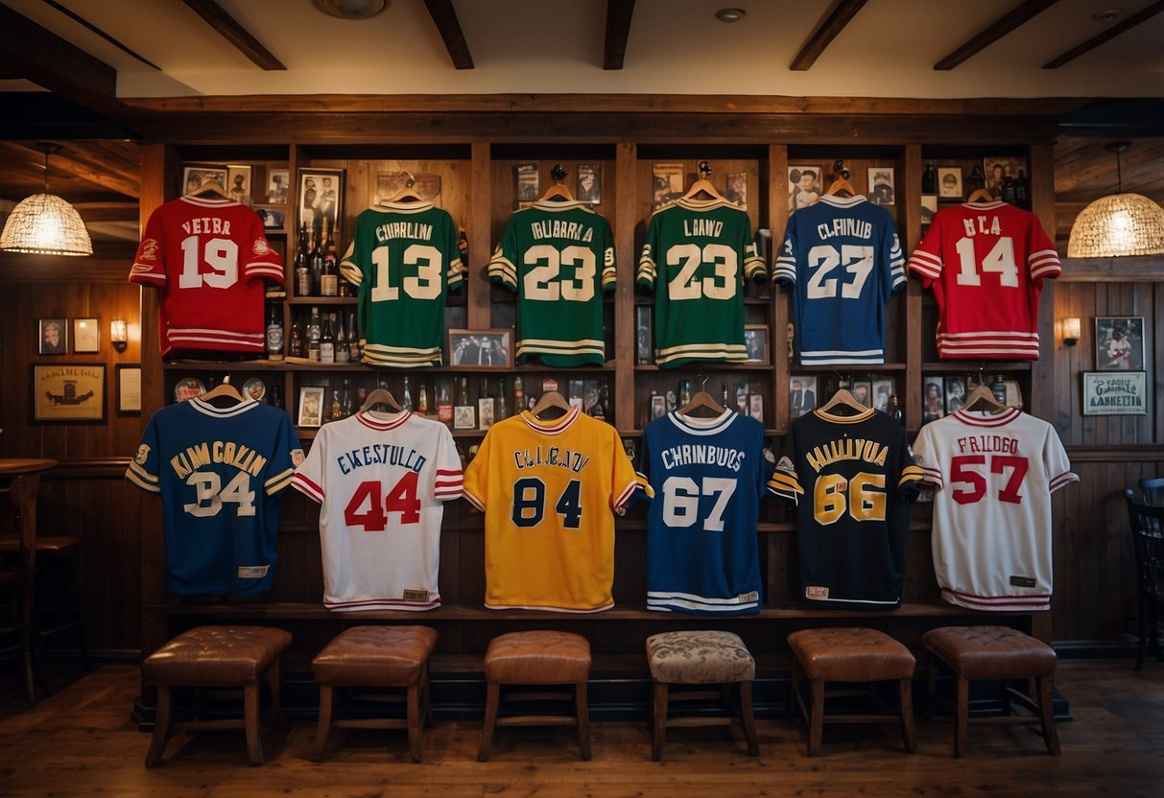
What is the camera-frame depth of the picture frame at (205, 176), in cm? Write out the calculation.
Edges: (182, 179), (227, 181)
Physical size across the view ≈ 22.8 cm
Apparent size = √((227 − 182)² + (181 − 179)²) = 45 px
Focal length ≈ 740 px
Depth = focal length × physical size ÷ apparent size = 740 × 22.8 ÷ 45 = 374.9 cm
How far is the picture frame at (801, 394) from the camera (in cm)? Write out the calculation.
Edges: (793, 375), (793, 419)
Physical size across the view ≈ 22.4 cm
Apparent size = 419 − 375 = 44 px
Depth = focal length × physical size ÷ apparent size = 740 × 22.4 ÷ 44 = 376.7 cm
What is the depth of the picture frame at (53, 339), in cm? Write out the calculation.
Edges: (52, 318), (52, 355)
Physical size across the view ≈ 24.0 cm
Apparent size = 355 − 318 = 37 px
Depth = focal length × physical size ÷ apparent size = 740 × 24.0 ÷ 37 = 480.0 cm
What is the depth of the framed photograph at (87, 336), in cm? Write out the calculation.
Edges: (86, 318), (86, 353)
Physical size across the view ≈ 23.5 cm
Apparent size = 353 − 318 = 35 px
Depth = focal length × physical size ÷ apparent size = 740 × 23.5 ÷ 35 = 496.9 cm
